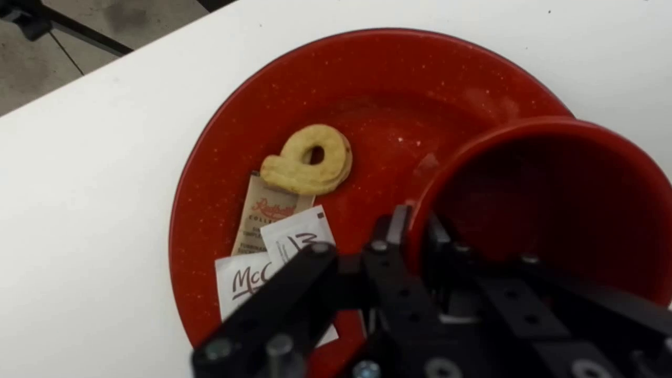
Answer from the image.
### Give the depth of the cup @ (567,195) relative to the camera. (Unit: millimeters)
199 millimeters

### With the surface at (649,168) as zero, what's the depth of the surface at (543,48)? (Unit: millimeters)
94 millimeters

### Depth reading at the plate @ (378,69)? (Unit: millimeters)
225 millimeters

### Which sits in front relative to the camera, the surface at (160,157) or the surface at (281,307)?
the surface at (281,307)

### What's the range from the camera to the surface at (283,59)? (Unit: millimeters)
227 millimeters

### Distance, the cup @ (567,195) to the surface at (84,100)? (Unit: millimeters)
308 millimeters

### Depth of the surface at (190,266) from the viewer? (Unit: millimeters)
250 millimeters

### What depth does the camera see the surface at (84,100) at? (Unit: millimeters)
266 millimeters

